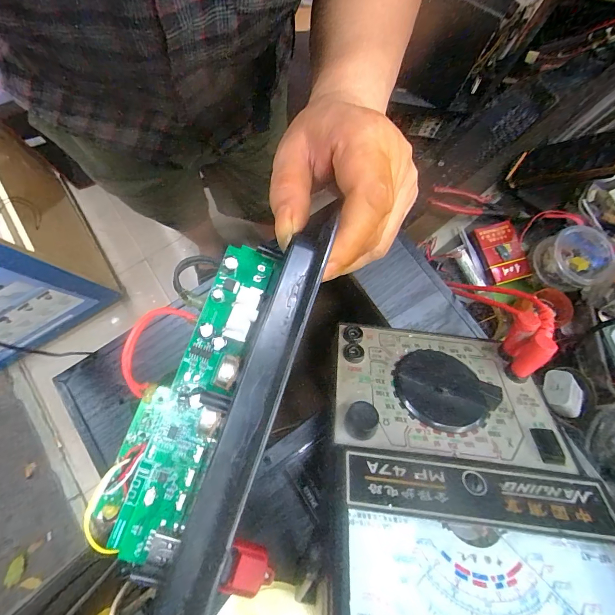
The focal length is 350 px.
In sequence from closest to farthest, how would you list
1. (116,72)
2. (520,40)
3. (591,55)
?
1. (116,72)
2. (591,55)
3. (520,40)

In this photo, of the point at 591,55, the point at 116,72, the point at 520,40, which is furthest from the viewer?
the point at 520,40

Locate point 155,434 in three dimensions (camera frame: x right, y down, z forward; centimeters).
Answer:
(-7.2, 5.9, 16.7)

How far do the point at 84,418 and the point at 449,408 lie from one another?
21.5cm

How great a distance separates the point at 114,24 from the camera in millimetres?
253

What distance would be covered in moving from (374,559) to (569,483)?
0.085 metres

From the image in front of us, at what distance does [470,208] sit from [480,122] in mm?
503

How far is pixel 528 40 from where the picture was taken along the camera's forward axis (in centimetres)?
77.2

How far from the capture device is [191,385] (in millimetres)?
173

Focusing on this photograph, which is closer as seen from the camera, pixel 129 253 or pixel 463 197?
pixel 463 197

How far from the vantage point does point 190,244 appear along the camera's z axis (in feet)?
4.322

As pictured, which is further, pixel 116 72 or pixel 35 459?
pixel 35 459

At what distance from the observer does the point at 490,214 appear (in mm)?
538

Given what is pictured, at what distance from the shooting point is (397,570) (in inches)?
5.11

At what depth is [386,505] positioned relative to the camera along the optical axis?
0.134 m

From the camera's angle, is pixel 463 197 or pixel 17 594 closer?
pixel 463 197

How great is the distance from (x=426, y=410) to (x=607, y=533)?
71 mm

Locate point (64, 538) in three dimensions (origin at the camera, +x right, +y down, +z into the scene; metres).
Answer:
(-0.906, 0.847, 1.316)

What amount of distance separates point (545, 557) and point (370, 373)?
93 mm

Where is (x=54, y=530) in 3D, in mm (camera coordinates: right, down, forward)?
(-933, 810, 1297)

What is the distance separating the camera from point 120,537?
0.519ft

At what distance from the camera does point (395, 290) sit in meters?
0.244

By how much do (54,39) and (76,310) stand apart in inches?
42.39
